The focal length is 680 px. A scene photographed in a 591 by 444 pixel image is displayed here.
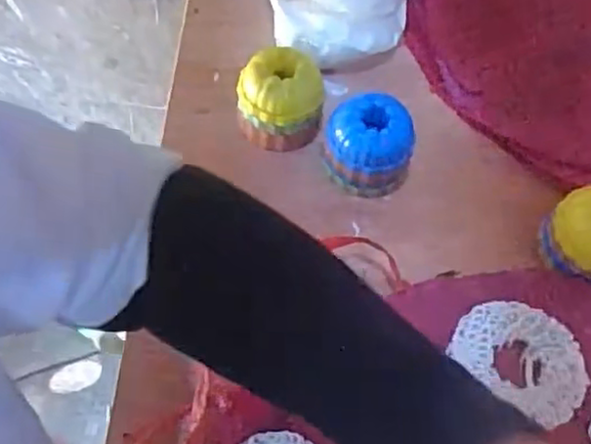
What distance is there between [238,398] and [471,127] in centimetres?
26.8

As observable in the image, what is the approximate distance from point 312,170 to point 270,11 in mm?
142

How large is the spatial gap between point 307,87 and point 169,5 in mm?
441

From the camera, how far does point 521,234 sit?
0.475 meters

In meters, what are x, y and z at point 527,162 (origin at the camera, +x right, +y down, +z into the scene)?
(0.172, -0.044, 0.502)

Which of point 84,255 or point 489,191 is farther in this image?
point 489,191

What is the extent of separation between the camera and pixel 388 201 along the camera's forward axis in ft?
1.607

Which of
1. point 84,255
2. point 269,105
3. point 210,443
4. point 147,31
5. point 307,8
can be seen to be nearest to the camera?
point 84,255

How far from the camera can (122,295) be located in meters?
0.310

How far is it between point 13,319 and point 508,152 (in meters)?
0.368

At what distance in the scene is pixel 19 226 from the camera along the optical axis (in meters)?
0.259

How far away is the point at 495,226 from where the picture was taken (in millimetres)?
477

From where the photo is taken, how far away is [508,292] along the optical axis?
44.7 cm

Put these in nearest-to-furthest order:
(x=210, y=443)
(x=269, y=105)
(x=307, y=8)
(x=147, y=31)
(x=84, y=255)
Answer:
1. (x=84, y=255)
2. (x=210, y=443)
3. (x=269, y=105)
4. (x=307, y=8)
5. (x=147, y=31)

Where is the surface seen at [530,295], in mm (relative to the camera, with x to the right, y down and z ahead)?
(153, 48, 445)

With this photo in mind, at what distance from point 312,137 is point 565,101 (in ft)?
0.645

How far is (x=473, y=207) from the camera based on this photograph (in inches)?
19.14

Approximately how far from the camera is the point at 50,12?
862mm

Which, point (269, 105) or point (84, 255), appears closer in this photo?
point (84, 255)

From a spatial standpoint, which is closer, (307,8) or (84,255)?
(84,255)

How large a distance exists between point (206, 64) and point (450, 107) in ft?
0.648

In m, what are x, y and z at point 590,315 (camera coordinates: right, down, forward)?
(0.190, 0.060, 0.443)

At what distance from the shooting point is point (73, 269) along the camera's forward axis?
0.283m
